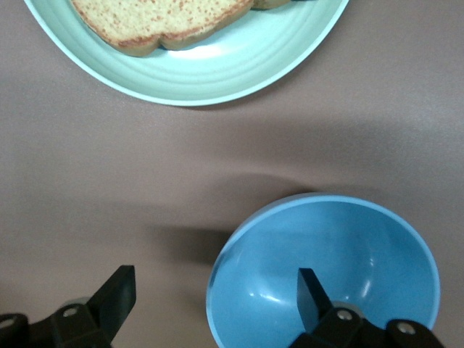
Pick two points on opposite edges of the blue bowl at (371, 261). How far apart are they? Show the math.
Real size ≈ 12.5 cm
Edge pixels: (210, 282), (430, 252)
Size in pixels = √((430 − 210)² + (282 − 252)²) = 222 px
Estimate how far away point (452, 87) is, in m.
0.187
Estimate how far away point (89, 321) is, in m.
0.097
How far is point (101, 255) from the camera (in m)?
0.221
